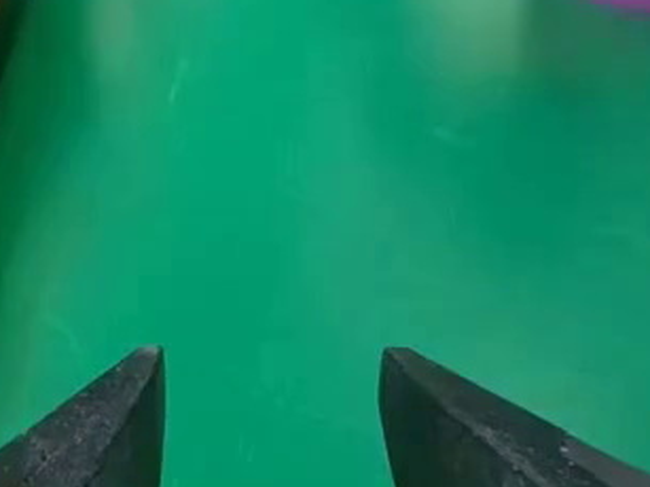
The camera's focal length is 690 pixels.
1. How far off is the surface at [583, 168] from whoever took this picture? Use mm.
303 millimetres.
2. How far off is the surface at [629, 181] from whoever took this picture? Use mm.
298 millimetres.
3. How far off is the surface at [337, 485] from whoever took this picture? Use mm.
255 millimetres.
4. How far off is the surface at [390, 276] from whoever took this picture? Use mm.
291 millimetres.
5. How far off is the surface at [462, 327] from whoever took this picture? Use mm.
278 millimetres.
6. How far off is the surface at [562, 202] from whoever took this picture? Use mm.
297 millimetres.
